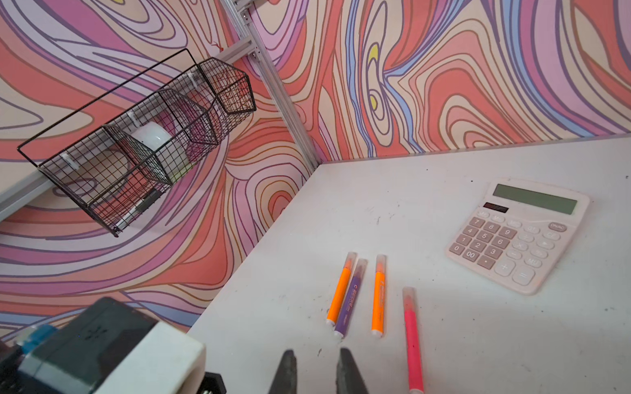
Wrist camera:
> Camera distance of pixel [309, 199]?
74.6 centimetres or so.
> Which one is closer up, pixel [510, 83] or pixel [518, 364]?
Closer: pixel [518, 364]
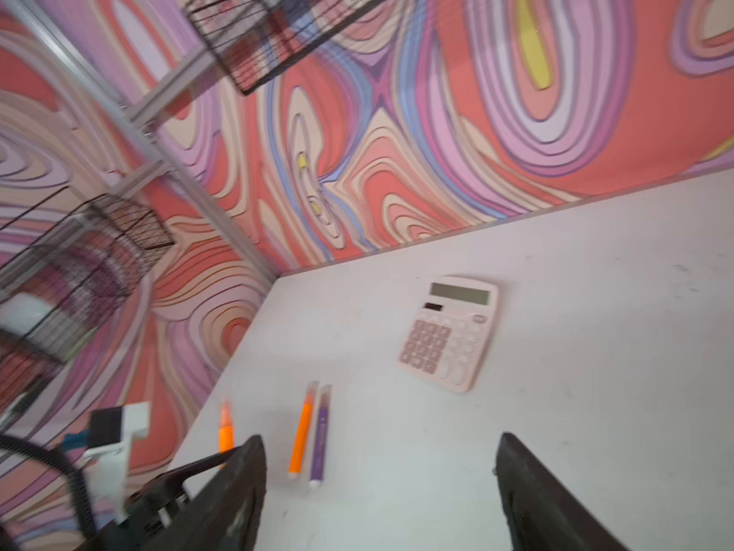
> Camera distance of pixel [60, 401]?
54.2 centimetres or so.
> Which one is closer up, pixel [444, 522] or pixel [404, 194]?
Closer: pixel [444, 522]
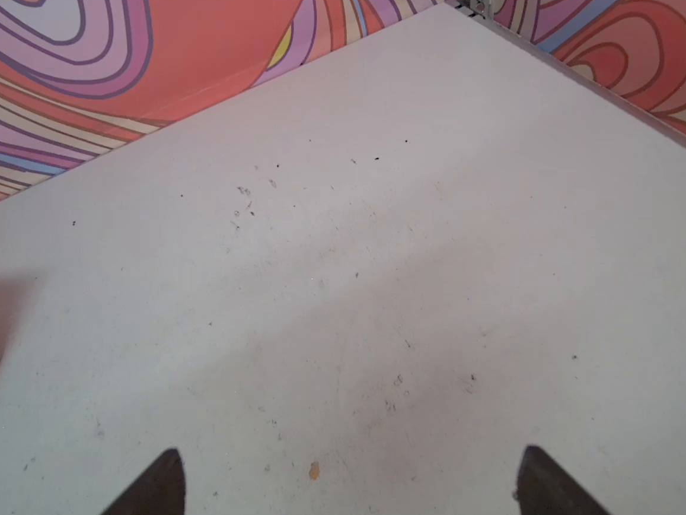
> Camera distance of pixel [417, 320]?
25.1 centimetres or so.
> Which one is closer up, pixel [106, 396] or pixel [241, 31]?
Closer: pixel [106, 396]
